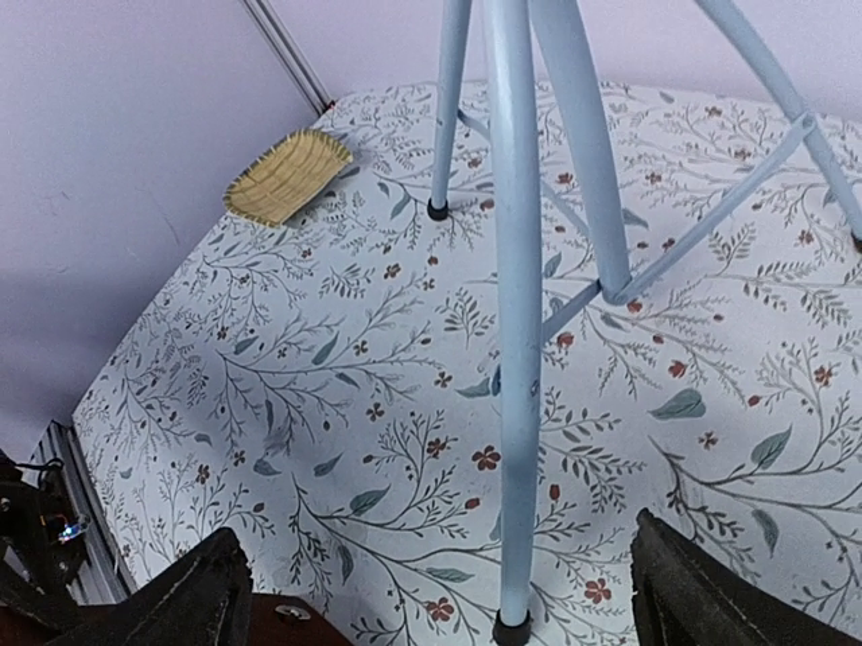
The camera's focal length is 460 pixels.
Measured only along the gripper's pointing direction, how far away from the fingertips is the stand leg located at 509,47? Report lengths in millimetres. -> 64 mm.
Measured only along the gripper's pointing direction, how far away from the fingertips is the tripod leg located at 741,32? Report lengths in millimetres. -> 105 mm.
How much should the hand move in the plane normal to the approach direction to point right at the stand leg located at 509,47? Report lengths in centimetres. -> 1.9 cm to the right, 10.7 cm up.
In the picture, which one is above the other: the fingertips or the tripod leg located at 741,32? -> The tripod leg located at 741,32.
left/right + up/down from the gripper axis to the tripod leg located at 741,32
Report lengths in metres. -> 0.124 m to the right, 0.137 m up.
